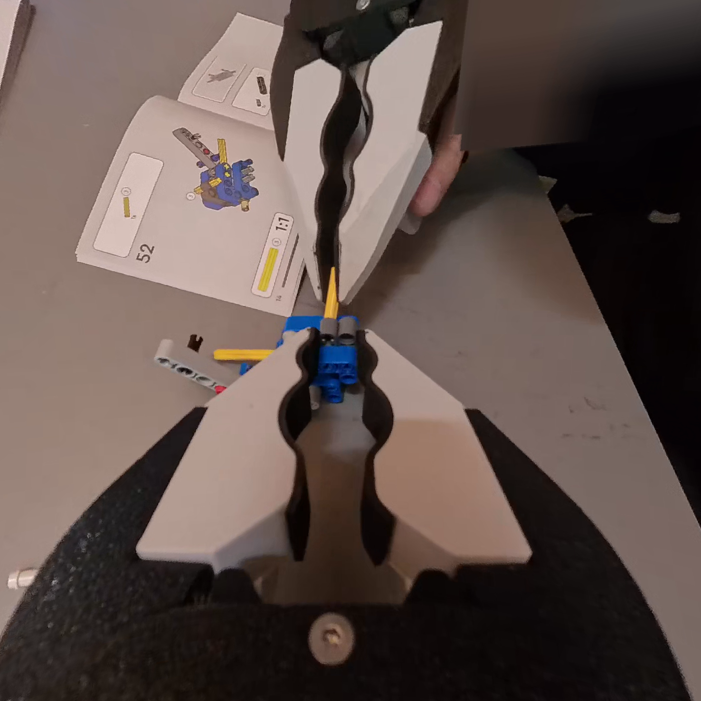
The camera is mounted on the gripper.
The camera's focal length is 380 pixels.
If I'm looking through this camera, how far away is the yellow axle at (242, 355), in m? roughly 0.164 m
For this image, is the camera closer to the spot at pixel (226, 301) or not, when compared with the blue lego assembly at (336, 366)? no
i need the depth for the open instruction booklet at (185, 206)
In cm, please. roughly 19.4 cm
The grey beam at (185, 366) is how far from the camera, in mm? roughly 137 mm
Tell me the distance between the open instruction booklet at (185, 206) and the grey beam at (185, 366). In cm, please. roughly 10.0 cm
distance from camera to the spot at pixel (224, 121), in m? roughly 0.220 m
